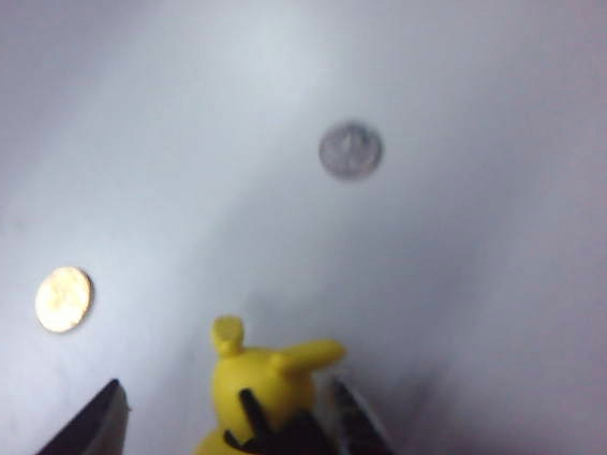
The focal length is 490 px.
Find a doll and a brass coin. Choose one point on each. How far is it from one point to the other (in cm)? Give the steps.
Doll: at (260, 384), depth: about 10.4 cm
Brass coin: at (63, 299), depth: about 16.1 cm
Gap in the image plane: about 6.6 cm
Depth gap = 16.1 - 10.4 = 5.7 cm
Distance = sqrt(gap in the image plane^2 + depth gap^2) = sqrt(6.6^2 + 5.7^2) = 8.7 cm
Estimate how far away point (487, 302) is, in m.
0.123
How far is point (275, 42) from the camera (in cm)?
17.6
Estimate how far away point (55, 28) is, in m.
0.219
